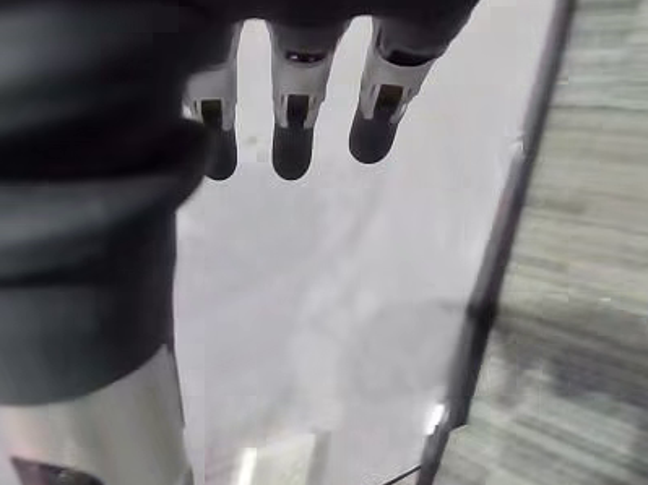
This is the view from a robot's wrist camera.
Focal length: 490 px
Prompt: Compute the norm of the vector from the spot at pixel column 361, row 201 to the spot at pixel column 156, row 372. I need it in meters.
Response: ~0.346 m.

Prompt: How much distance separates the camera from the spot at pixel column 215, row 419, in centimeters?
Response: ~31.6 cm.

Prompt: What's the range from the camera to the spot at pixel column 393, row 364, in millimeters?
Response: ~500 mm.

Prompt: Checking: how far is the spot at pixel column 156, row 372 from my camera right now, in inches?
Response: ~2.6 in.

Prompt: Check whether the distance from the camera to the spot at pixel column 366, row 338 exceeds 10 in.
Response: Yes.

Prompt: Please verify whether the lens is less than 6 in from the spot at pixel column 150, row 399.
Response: Yes.

